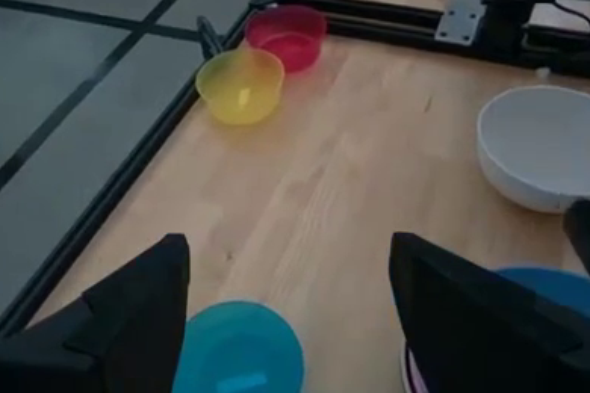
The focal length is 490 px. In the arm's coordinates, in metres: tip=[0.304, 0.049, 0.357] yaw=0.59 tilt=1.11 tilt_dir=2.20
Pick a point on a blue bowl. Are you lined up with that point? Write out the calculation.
Blue bowl: pixel (239, 365)
Spot straight below the gripper: below the picture
Offset right in the picture ≈ -0.052 m
Offset up in the picture ≈ 0.119 m
Picture right, in the arm's axes = (cos(yaw), sin(yaw)) = (cos(0.59), sin(0.59)) = (0.831, 0.556)
Picture up, in the arm's axes = (-sin(yaw), cos(yaw)) = (-0.556, 0.831)
Move = offset right × picture right + offset up × picture up = -0.052 × (0.831, 0.556) + 0.119 × (-0.556, 0.831) = (-0.109, 0.070) m
Target = tip + move = (0.304, 0.049) + (-0.109, 0.070) = (0.195, 0.119) m
Length of the move = √((-0.109)² + 0.070²) = 0.130 m
Lined up (within 0.02 m)? 0.130 ≥ 0.02, so no
